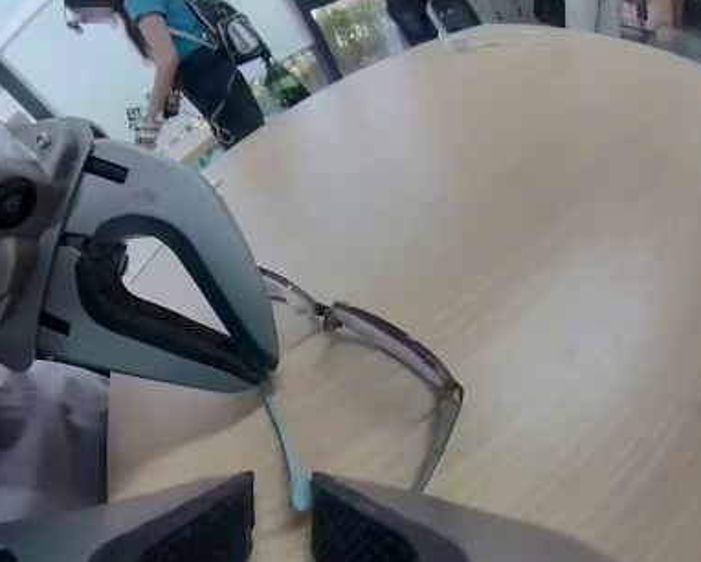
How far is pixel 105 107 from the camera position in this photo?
45.85 inches

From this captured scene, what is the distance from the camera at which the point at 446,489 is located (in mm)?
96

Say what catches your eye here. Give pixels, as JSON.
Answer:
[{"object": "glasses", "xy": [404, 357]}]

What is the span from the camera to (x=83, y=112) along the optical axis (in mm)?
1092

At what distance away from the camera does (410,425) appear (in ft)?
0.355

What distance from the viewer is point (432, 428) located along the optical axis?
10.5 cm

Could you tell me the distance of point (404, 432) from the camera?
107 mm

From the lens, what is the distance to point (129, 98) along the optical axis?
4.038ft

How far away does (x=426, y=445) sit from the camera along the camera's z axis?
0.332 ft
